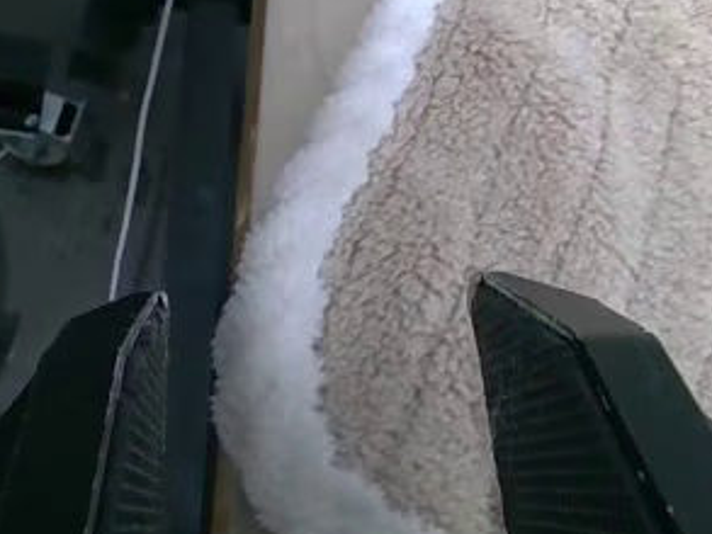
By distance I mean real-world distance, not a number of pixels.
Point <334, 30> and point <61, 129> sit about 75.1 cm from each other.
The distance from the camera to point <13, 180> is 86.3 cm.
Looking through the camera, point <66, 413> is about 7.3 cm away.
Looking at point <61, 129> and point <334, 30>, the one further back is point <61, 129>.
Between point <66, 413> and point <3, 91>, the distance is 81.1 cm.
